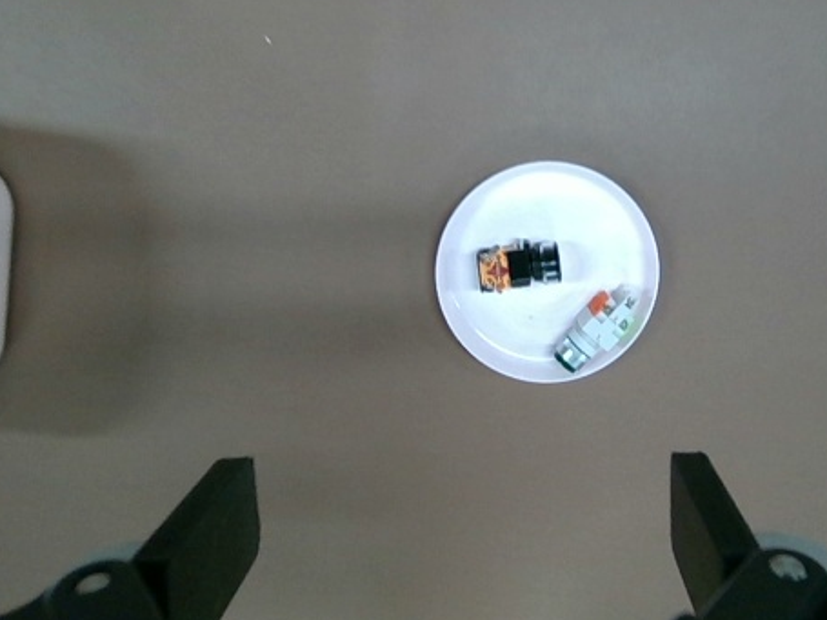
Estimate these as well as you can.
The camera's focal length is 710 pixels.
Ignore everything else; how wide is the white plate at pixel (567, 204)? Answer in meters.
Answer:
Around 0.184 m
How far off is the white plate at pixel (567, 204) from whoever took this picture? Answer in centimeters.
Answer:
Around 58.8 cm
